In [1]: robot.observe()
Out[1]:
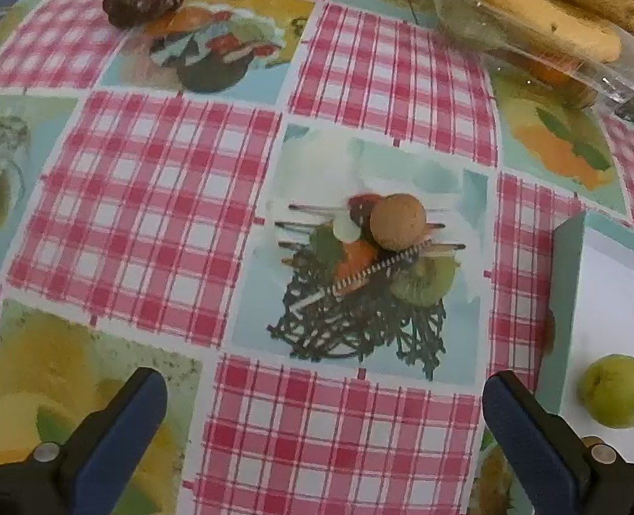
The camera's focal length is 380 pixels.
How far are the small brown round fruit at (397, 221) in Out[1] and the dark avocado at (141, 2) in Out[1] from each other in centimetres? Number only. 20.7
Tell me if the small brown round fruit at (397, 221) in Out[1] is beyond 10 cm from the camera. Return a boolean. true
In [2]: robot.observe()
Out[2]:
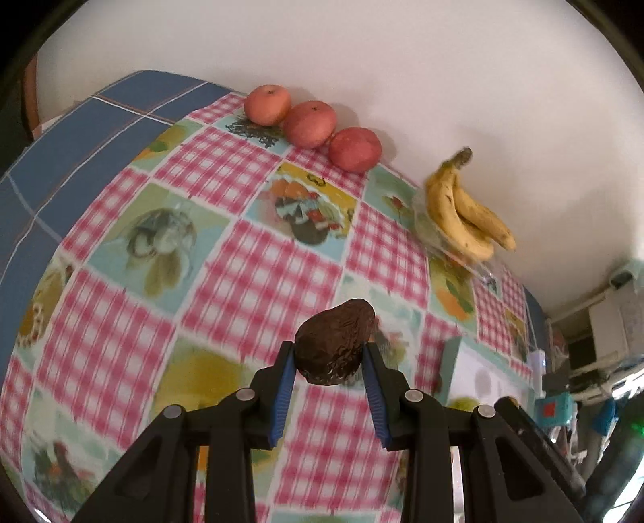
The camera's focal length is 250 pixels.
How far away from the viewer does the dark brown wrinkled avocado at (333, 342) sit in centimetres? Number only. 10.7
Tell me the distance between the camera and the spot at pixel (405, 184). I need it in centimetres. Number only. 40.9
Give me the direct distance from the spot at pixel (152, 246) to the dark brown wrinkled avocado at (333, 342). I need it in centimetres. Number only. 19.5
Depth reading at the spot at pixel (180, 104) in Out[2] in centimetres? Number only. 26.9
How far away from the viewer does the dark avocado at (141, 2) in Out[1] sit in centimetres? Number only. 18.3
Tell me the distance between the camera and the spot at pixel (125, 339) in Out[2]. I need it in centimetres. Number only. 15.1
